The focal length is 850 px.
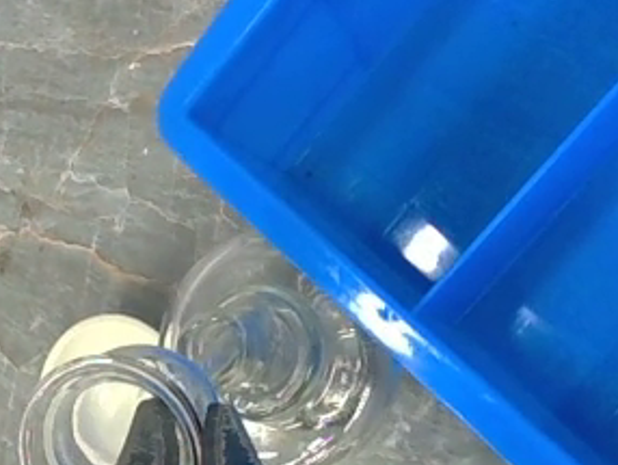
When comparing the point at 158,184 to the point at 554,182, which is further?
the point at 158,184

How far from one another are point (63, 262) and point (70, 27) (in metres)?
0.10

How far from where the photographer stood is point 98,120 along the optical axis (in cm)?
34.7

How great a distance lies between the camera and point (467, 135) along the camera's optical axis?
0.29m

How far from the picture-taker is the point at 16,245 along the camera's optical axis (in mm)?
351

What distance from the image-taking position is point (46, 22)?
0.36 metres

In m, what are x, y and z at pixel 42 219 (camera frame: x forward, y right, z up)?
(0.348, -0.113, 0.006)

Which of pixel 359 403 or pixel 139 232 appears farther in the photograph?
pixel 139 232

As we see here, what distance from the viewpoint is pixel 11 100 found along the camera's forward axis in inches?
14.28

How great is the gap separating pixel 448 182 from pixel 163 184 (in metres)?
0.11

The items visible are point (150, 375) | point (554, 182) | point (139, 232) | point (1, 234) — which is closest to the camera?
point (150, 375)

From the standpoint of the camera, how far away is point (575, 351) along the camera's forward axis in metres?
0.27

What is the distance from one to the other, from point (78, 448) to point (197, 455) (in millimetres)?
34

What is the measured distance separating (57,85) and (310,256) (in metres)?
0.19

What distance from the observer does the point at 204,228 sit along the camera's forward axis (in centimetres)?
32.4

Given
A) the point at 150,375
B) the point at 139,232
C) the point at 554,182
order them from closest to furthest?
1. the point at 150,375
2. the point at 554,182
3. the point at 139,232

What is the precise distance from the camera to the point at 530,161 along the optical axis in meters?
0.29

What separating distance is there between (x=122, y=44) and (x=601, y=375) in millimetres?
221

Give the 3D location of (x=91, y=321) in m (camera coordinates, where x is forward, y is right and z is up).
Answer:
(0.307, -0.081, -0.033)

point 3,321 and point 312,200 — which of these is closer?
point 312,200

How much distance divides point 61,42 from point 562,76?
0.664 feet

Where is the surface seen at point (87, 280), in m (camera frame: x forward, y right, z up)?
(0.337, -0.090, -0.019)

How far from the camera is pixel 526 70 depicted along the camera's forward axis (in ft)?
0.95
